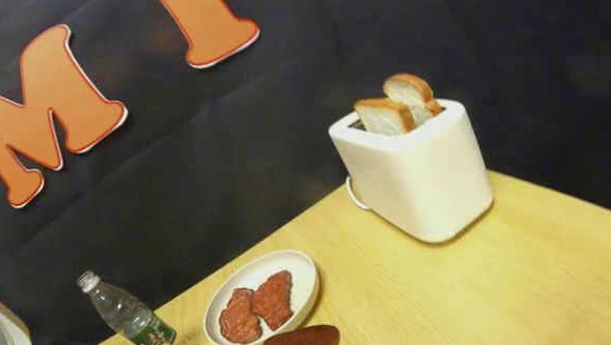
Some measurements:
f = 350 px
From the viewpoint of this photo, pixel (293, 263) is 0.508 meters away.
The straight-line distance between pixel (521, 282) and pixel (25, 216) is 0.899 meters.
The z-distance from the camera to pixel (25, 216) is 0.562 meters.
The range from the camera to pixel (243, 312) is 0.452 meters.
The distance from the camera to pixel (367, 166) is 0.416 meters.
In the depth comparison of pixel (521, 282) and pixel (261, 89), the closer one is pixel (521, 282).
